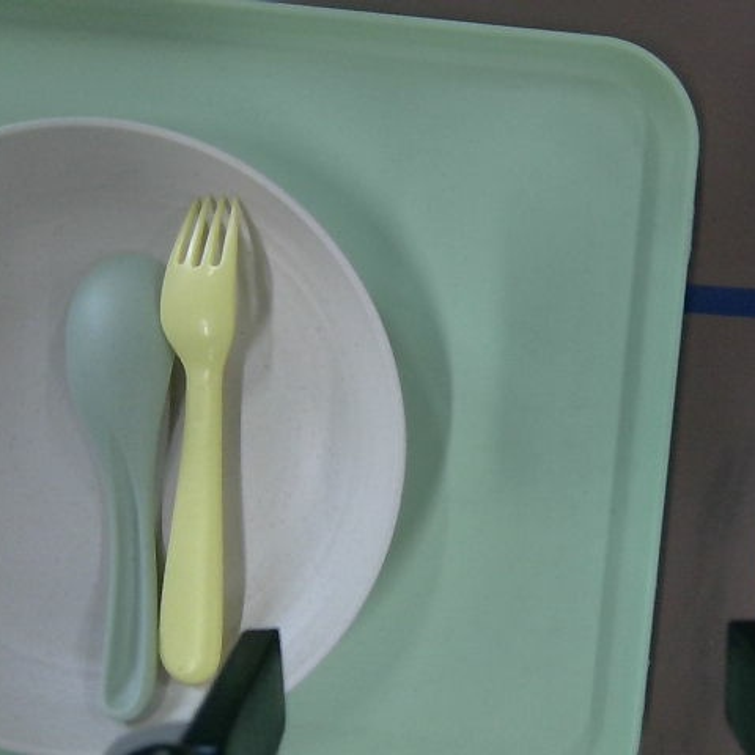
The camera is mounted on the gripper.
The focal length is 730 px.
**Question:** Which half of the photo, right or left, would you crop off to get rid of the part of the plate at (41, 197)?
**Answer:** left

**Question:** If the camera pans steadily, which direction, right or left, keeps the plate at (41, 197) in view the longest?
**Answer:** left

